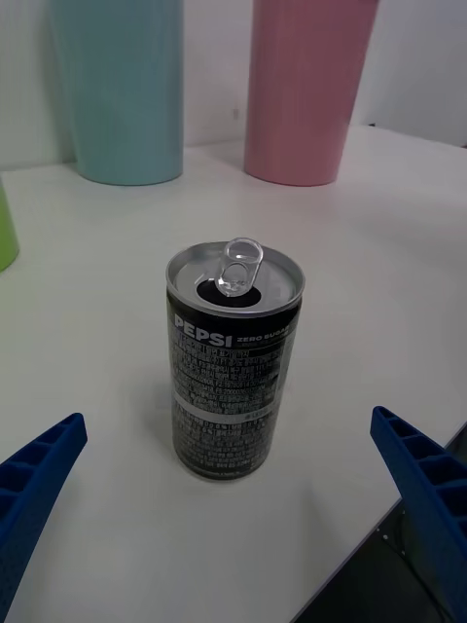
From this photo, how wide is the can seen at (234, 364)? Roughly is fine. 5 centimeters
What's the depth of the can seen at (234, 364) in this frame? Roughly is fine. 14 centimeters
